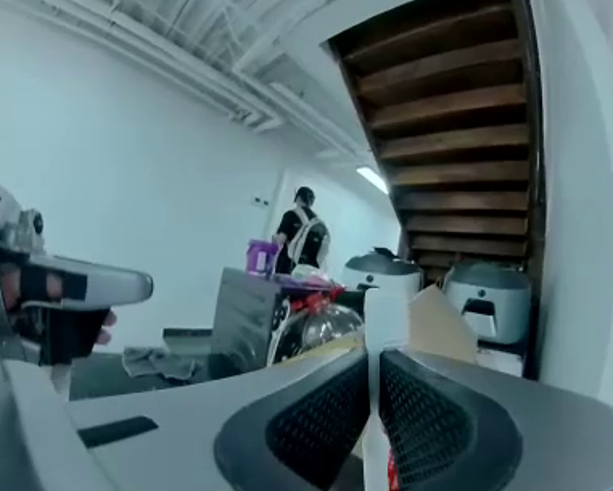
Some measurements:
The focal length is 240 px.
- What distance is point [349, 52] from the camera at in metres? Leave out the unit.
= 1.41
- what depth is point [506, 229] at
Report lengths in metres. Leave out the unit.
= 1.57
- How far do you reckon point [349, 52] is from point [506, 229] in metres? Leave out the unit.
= 1.89
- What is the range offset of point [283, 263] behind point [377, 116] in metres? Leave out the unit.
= 0.66
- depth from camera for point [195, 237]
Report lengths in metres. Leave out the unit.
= 2.37
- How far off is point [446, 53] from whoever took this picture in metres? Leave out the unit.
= 1.06
